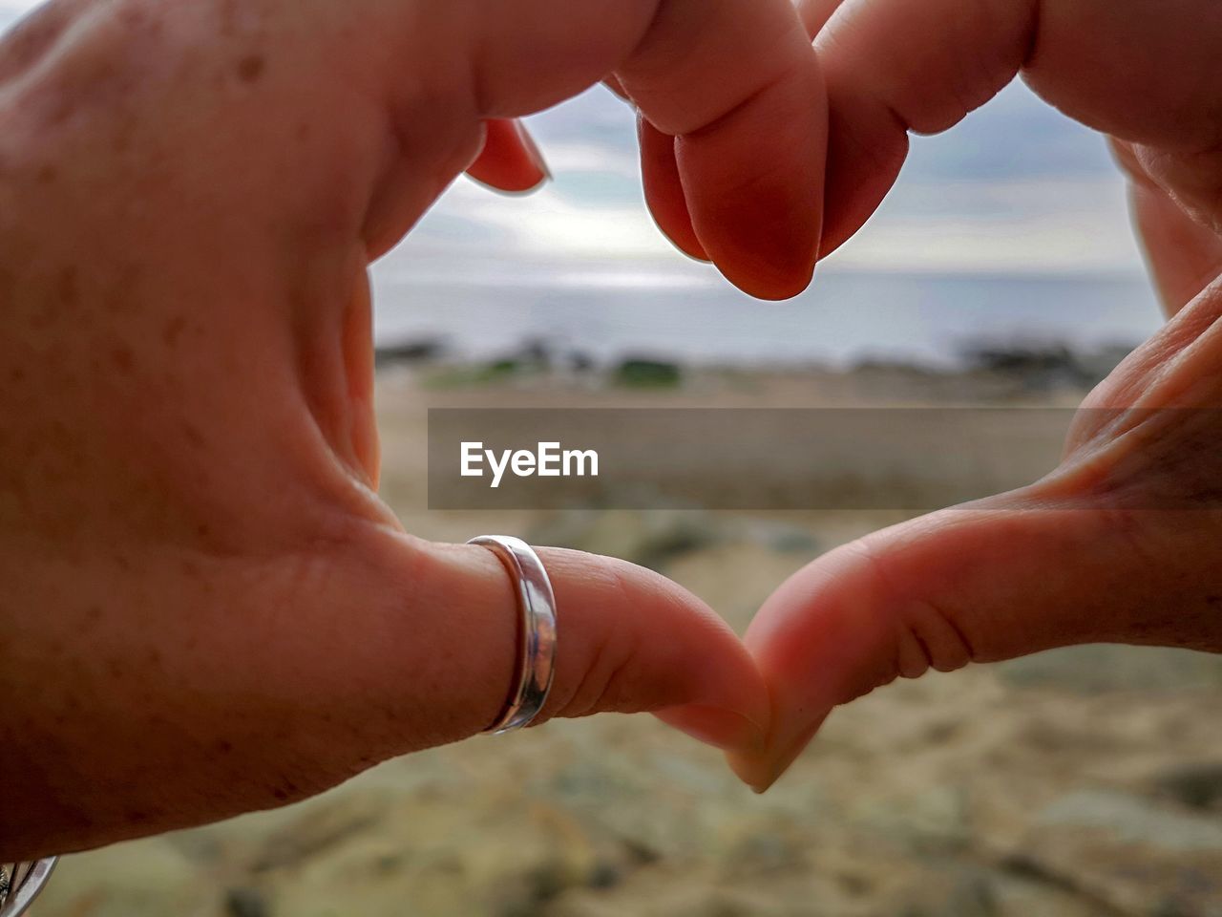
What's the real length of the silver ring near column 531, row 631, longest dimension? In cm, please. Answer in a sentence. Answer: I make the silver ring near column 531, row 631 about 2.0 centimetres.
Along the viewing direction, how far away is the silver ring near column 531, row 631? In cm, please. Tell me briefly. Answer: 15.7 centimetres from the camera.
